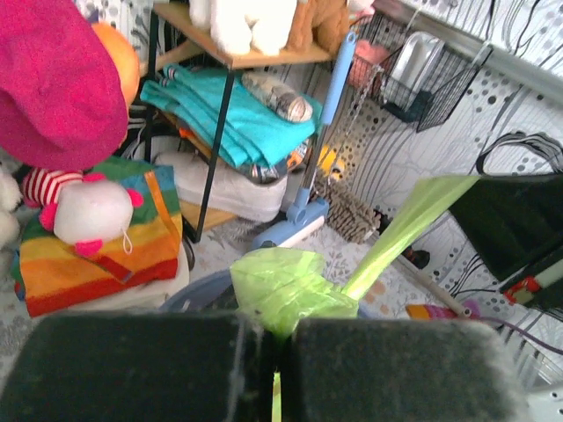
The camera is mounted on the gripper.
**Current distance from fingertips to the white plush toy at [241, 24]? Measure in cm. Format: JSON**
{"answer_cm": 40.5}

